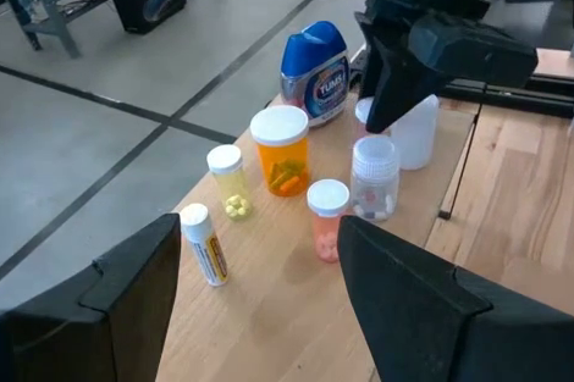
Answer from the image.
From the camera's view, is it false that the pink bottle at (327, 193) is to the left of the gripper?
=> yes
To get the blue-capped bottle at (314, 70) closer to the gripper, should someone slide it right or left in the camera image?
=> left
